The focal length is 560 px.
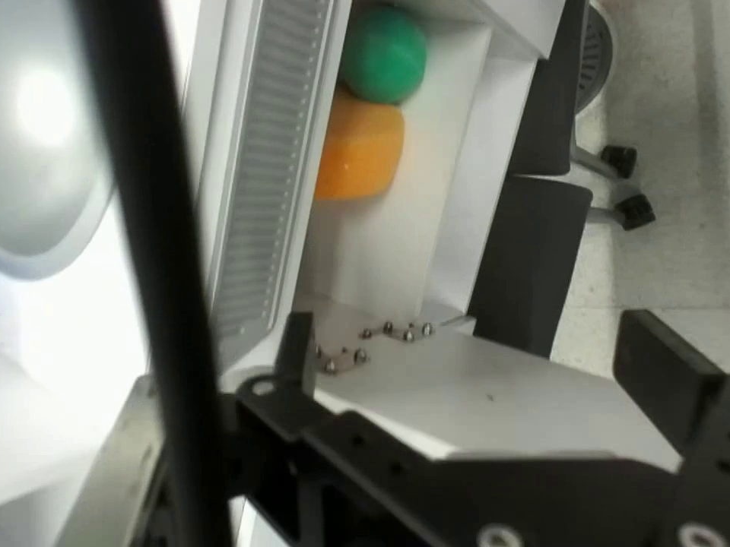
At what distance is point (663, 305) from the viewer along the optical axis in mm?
919

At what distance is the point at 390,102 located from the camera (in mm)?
432

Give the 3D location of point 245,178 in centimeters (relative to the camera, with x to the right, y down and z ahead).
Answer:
(-4.5, -3.6, 20.9)

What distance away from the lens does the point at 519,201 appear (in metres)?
0.544

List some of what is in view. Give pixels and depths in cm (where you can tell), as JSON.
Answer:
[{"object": "door", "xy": [492, 387]}, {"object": "sponge", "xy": [360, 148], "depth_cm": 41.1}]

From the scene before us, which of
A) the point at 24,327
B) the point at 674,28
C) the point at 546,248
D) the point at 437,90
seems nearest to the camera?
the point at 24,327

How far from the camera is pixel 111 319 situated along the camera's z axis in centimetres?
22.7

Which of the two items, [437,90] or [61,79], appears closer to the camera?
[61,79]

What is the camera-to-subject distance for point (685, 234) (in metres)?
0.896

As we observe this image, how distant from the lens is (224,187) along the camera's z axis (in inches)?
7.94

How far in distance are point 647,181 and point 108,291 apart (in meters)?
0.913

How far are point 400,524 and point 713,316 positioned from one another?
974 mm

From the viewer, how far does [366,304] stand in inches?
18.09

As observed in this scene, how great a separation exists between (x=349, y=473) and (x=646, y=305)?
3.194 ft

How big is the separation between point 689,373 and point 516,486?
0.190ft

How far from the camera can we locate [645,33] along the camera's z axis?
91.2cm

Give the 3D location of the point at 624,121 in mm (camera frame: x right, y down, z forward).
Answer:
(436, -256, 934)

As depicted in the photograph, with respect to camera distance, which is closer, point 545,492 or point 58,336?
point 545,492
